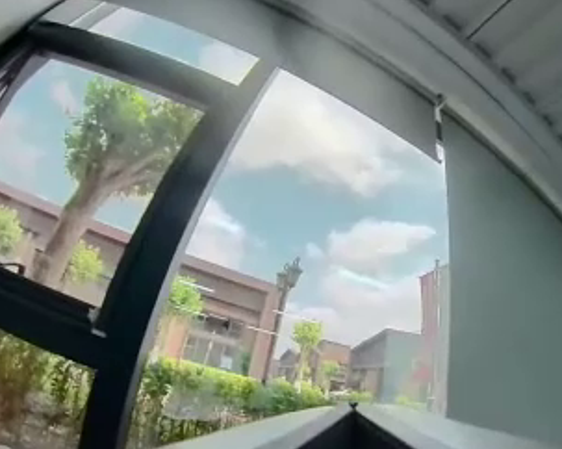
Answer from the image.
Find the real distance, not the image one, between the surface at [314, 344] and the surface at [158, 205]. In centimeters, please.
About 52.0 centimeters apart.
Guess how far the surface at [434, 158] is from the lens. In centimeters, please.
The camera is 107.8 centimeters from the surface at [434, 158].
What's the depth of the surface at [384, 303] in this frame, in centimeters?
Its depth is about 76.9 centimeters.
Assess if the surface at [158, 205] is at a larger distance from the camera than the surface at [360, 238].
Nope
